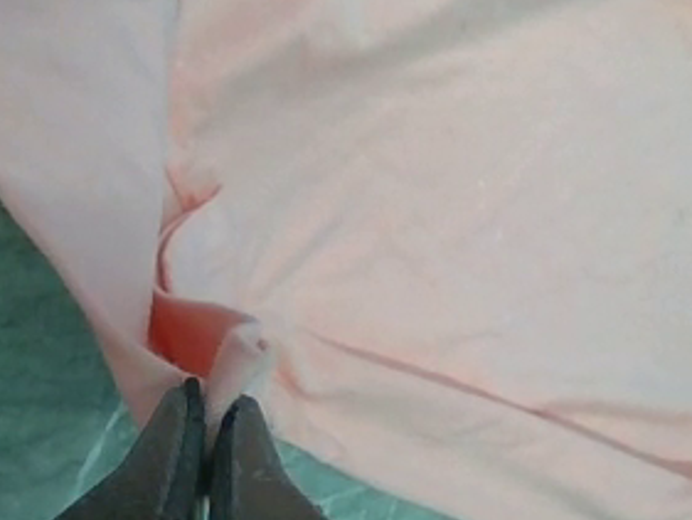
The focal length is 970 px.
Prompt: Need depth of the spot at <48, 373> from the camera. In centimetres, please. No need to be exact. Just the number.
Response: 31

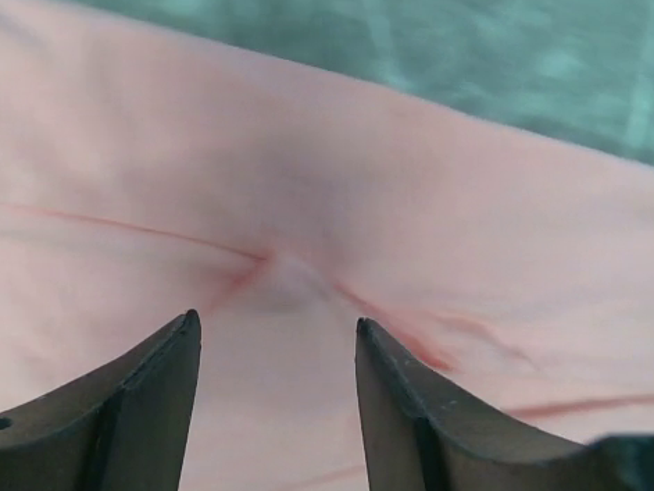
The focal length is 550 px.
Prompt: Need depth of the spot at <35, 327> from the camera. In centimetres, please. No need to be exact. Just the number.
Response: 18

